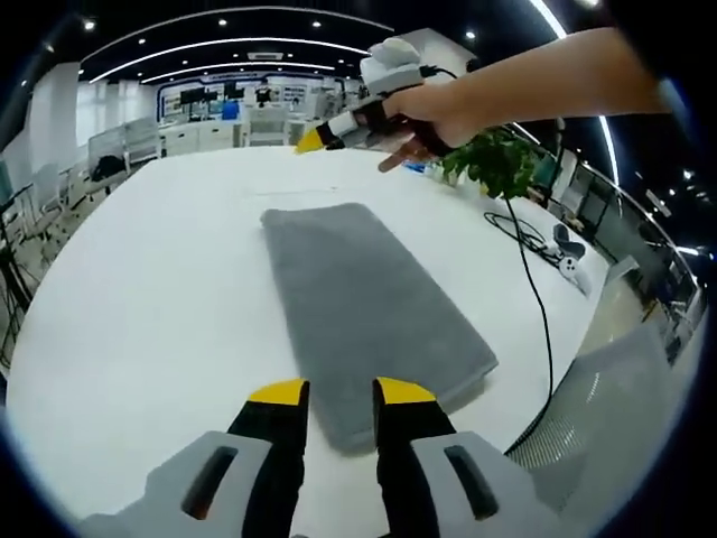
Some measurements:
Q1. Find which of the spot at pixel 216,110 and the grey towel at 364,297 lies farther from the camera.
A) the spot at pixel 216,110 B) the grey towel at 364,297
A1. A) the spot at pixel 216,110

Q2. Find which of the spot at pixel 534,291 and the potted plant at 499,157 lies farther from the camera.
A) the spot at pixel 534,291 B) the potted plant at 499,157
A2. B) the potted plant at 499,157

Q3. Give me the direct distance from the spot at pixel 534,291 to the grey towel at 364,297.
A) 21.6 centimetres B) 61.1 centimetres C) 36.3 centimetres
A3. C) 36.3 centimetres

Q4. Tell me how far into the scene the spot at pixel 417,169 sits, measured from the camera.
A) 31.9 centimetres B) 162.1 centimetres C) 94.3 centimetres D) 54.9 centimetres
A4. C) 94.3 centimetres

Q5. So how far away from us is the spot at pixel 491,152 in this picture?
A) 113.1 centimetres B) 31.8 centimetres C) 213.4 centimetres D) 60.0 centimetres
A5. D) 60.0 centimetres

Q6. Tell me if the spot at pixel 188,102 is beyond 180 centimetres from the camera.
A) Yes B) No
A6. A) Yes

